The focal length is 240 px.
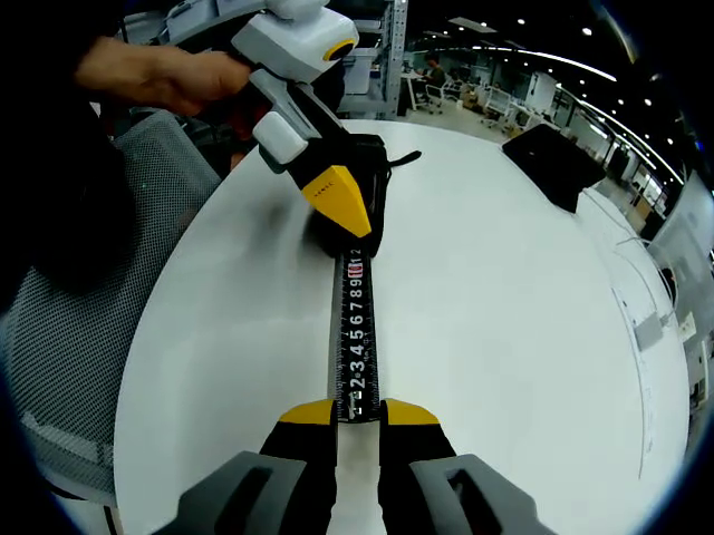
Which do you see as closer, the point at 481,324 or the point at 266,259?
the point at 481,324

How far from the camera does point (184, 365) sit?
13.5 cm

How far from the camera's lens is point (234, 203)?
249 millimetres

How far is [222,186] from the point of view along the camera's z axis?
27.5cm

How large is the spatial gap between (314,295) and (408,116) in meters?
3.347

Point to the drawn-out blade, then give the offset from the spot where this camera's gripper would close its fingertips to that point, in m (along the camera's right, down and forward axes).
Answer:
(355, 336), offset (-0.007, -0.032, 0.004)

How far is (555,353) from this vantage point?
0.152 m

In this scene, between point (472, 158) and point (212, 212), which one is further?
point (472, 158)

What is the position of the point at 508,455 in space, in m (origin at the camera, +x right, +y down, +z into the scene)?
(0.105, 0.122, 0.108)

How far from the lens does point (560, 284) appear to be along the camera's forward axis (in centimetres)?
19.6

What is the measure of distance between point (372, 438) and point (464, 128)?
3.559 metres

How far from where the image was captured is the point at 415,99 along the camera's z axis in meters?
2.883

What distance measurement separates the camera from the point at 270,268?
0.191 m

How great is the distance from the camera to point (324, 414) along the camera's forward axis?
8.7cm

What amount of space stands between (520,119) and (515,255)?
4417 millimetres

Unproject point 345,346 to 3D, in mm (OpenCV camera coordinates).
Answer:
(-8, 34, 126)

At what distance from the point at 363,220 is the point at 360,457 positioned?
0.150 meters

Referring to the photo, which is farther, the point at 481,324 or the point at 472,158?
the point at 472,158
